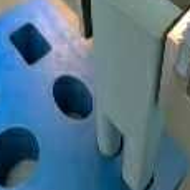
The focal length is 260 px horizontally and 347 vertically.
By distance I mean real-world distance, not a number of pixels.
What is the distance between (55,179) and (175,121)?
0.514 ft

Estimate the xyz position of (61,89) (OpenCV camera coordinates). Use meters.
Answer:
(-0.034, -0.004, 0.274)

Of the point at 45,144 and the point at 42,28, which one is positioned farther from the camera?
the point at 42,28

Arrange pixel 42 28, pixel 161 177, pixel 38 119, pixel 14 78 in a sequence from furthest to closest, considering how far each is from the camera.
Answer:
pixel 42 28, pixel 14 78, pixel 38 119, pixel 161 177

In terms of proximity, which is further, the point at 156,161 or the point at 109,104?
the point at 156,161

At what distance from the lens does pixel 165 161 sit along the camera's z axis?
0.223m

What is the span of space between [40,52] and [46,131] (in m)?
0.099

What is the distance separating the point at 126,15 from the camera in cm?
12.0

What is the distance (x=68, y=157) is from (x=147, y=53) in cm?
12.8

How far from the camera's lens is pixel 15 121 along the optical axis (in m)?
0.240

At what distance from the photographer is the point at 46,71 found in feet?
0.873

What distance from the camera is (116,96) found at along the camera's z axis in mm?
157

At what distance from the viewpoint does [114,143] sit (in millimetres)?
210

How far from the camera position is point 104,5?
12.9 cm

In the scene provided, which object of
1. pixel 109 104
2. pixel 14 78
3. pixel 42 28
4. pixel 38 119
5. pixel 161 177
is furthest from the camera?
pixel 42 28

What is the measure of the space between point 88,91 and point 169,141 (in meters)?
0.086

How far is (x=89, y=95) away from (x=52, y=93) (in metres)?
0.037

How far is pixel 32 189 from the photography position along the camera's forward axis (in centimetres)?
21.1

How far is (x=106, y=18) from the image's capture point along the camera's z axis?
13.2 cm

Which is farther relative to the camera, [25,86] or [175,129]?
[175,129]

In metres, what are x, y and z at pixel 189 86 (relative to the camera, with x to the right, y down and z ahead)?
(0.117, -0.008, 0.312)

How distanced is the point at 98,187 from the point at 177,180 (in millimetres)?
68

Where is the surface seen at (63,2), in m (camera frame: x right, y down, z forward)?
(-0.046, -0.102, 0.391)
